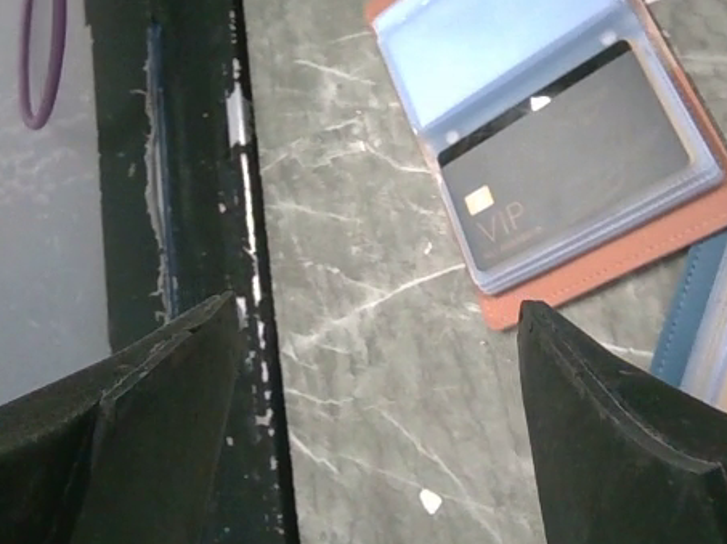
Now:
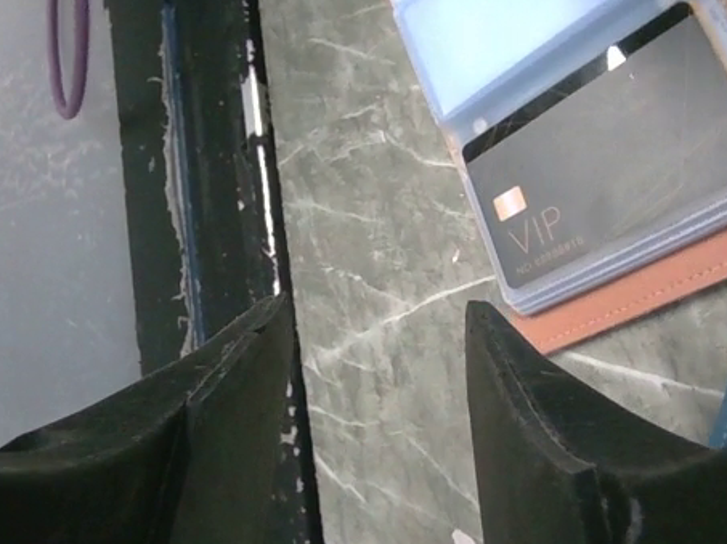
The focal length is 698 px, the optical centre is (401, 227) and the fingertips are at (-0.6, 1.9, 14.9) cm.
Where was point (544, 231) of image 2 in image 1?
[508, 223]
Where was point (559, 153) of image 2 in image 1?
[522, 158]
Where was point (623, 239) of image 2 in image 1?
[574, 228]
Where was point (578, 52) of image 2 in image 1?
[538, 77]
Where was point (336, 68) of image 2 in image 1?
[319, 86]
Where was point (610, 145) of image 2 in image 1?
[564, 151]
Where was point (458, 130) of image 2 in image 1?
[433, 140]
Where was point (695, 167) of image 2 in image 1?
[632, 169]
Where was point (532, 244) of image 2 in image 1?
[498, 234]
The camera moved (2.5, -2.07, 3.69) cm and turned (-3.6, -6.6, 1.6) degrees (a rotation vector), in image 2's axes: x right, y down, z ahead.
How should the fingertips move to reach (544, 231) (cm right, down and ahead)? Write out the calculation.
Match in image 1: (508, 223)
Lens distortion: small
Corrected for the turn = (508, 223) rotated by (3.6, 6.6, -1.6) degrees = (592, 174)
Parallax in y = 174 - 231 = -57 px
Pixels from centre = 174 - 227 = -53 px
Depth = (focal length * move down - pixels from centre * move ahead) / parallax = (698 * (-2.07) - (-53) * 3.69) / (-57) = (-1444.86 - (-195.57)) / (-57) = -1249.29 / (-57) = 21.9 cm
Right of the camera = (x - centre x) * depth / focal length = (544 - 401) * 21.9 / 698 = 4.5 cm
Down from the camera = (y - centre y) * depth / focal length = (231 - 227) * 21.9 / 698 = 0.1 cm
From the fingertips = (right, down, depth) - fingertips = (4.5, 0.1, 21.9) - (-0.6, 1.9, 14.9) = (5.1, -1.8, 7.0) cm
Between the fingers? no
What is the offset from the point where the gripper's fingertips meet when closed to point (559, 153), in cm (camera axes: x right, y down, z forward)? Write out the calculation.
Match in image 1: (522, 158)
Lens distortion: small
Corrected for the turn = (522, 158) rotated by (3.6, 6.6, -1.6) degrees = (606, 106)
Parallax in x = 606 - 559 = 47 px
Pixels from centre = 606 - 401 = 205 px
Depth = (focal length * move right - pixels from centre * move ahead) / parallax = (698 * 2.5 - 205 * 3.69) / 47 = (1745 - 756.45) / 47 = 988.55 / 47 = 21.0 cm
Right of the camera = (x - centre x) * depth / focal length = (559 - 401) * 21.0 / 698 = 4.8 cm
Down from the camera = (y - centre y) * depth / focal length = (153 - 227) * 21.0 / 698 = -2.2 cm
From the fingertips = (right, down, depth) - fingertips = (4.8, -2.2, 21.0) - (-0.6, 1.9, 14.9) = (5.4, -4.1, 6.1) cm
Between the fingers? no
